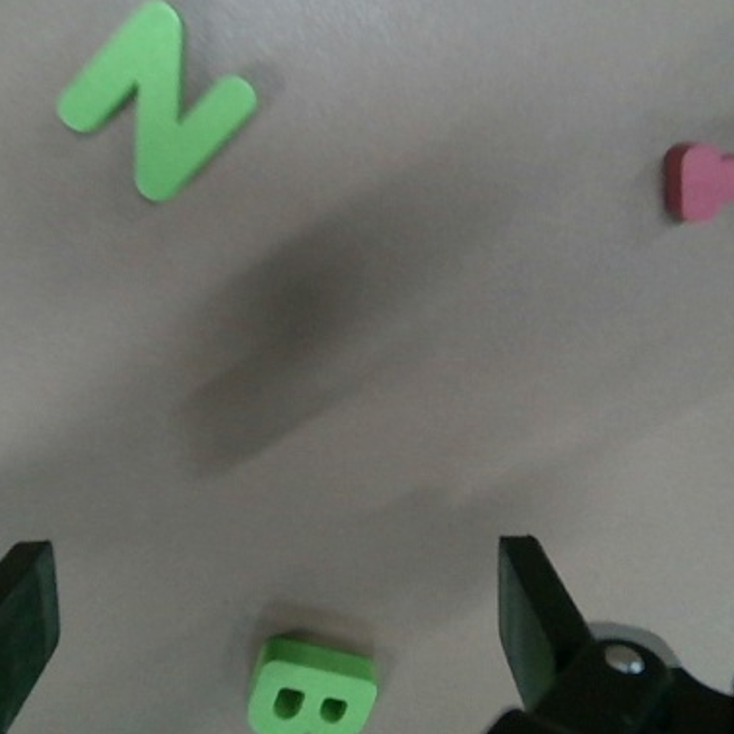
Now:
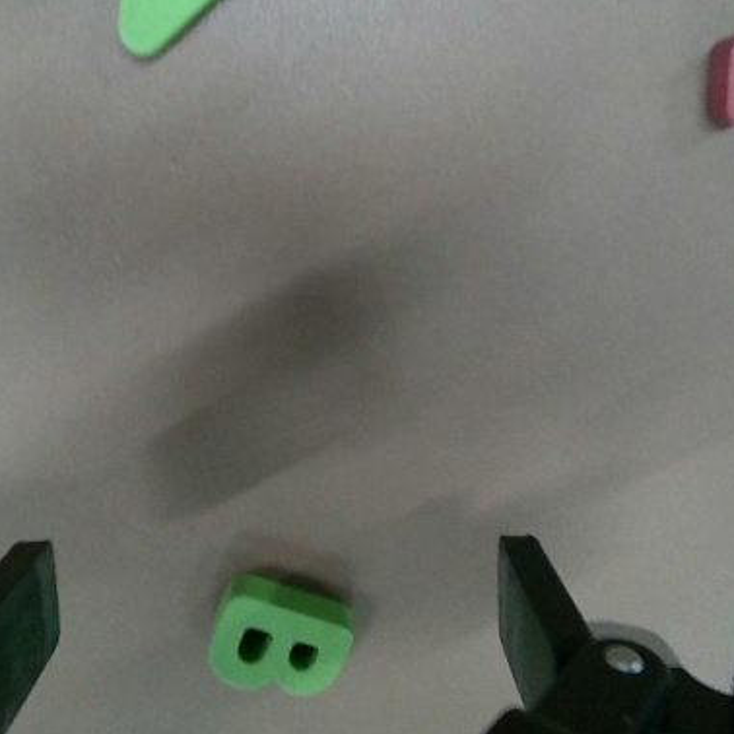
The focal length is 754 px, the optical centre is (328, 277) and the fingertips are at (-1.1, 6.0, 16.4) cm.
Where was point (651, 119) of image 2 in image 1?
[617, 216]
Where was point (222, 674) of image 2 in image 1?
[260, 729]
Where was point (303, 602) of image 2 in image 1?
[330, 660]
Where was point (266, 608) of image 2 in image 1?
[298, 669]
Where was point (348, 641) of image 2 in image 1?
[373, 693]
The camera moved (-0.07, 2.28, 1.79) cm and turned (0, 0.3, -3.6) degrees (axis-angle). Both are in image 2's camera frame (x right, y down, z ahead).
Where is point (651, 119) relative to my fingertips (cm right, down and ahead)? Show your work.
Match in image 1: (617, 216)
Lens distortion: small
Without the rotation = (617, 216) rotated by (0, -0.3, 3.6) degrees = (616, 234)
Shift in y = 234 - 119 = 115 px
Pixels from centre = 234 - 277 = -43 px
Depth = (focal length × move down - pixels from centre × move ahead) / shift = (754 × 2.28 - (-43) × 1.79) / 115 = (1719.12 - (-76.97)) / 115 = 1796.09 / 115 = 15.6 cm
Right of the camera = (x - centre x) × depth / focal length = (651 - 328) × 15.6 / 754 = 6.7 cm
Down from the camera = (y - centre y) × depth / focal length = (119 - 277) × 15.6 / 754 = -3.3 cm
From the fingertips = (right, down, depth) - fingertips = (6.7, -3.3, 15.6) - (-1.1, 6.0, 16.4) = (7.8, -9.3, -0.8) cm
If I closed now, would that point be between the fingertips? no
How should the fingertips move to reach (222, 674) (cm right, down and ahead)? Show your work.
Match in image 1: (260, 729)
Lens distortion: small
Without the rotation = (260, 729) rotated by (0, -0.3, 3.6) degrees = (228, 724)
Shift in y = 724 - 674 = 50 px
Pixels from centre = 724 - 277 = 447 px
Depth = (focal length × move down - pixels from centre × move ahead) / shift = (754 × 2.28 - 447 × 1.79) / 50 = (1719.12 - 800.13) / 50 = 918.99 / 50 = 18.4 cm
Right of the camera = (x - centre x) × depth / focal length = (222 - 328) × 18.4 / 754 = -2.6 cm
Down from the camera = (y - centre y) × depth / focal length = (674 - 277) × 18.4 / 754 = 9.7 cm
From the fingertips = (right, down, depth) - fingertips = (-2.6, 9.7, 18.4) - (-1.1, 6.0, 16.4) = (-1.5, 3.7, 2.0) cm
If I closed now, would that point be between the fingertips? no
